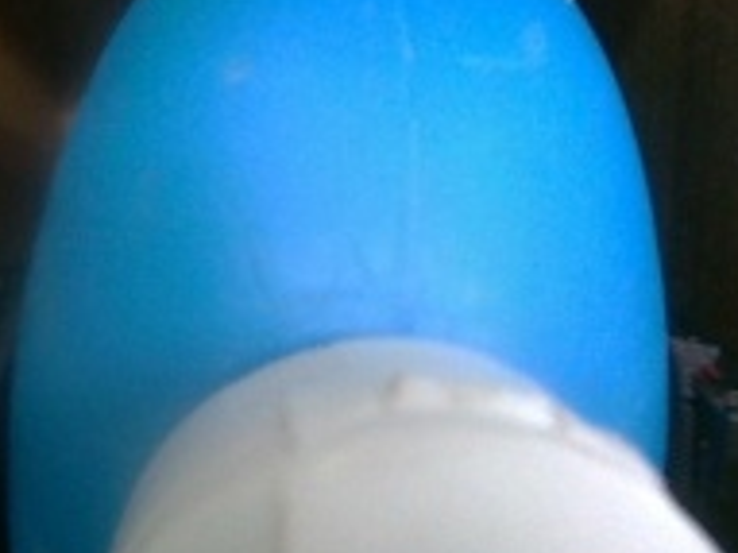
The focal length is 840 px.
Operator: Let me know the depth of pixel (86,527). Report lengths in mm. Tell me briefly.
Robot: The camera is 71 mm from pixel (86,527).
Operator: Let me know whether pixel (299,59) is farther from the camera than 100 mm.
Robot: no
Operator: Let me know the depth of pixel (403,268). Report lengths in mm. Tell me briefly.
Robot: Pixel (403,268) sits about 72 mm away.
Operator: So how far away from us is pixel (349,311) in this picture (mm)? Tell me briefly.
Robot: Maybe 70 mm.
